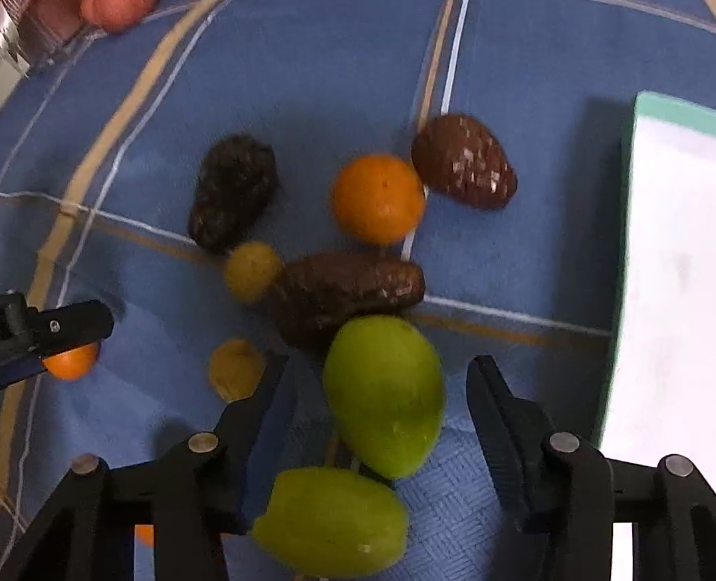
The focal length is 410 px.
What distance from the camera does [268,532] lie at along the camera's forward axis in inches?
4.26

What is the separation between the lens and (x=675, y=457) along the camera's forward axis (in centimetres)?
6.1

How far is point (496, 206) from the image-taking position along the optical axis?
14.8 centimetres

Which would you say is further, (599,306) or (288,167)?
(288,167)

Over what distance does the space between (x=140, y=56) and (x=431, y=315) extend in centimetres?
33.0

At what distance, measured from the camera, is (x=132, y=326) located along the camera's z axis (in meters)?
0.18

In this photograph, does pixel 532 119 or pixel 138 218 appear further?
pixel 138 218

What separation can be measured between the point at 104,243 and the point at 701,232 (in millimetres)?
309

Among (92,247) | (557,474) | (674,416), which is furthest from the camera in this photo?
(92,247)

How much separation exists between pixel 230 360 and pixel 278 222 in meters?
0.07

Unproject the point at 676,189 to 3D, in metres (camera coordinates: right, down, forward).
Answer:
(0.140, -0.042, 0.135)

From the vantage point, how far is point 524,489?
6.5 centimetres

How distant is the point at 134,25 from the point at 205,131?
0.840ft

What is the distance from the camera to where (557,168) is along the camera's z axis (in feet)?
0.51

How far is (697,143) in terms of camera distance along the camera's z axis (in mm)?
128

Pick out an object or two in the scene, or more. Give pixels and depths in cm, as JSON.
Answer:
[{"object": "green mango", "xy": [384, 396], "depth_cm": 11.6}]

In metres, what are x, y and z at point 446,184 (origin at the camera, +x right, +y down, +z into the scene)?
(0.033, -0.040, 0.148)

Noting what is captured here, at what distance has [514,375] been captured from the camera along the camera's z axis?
0.448 ft
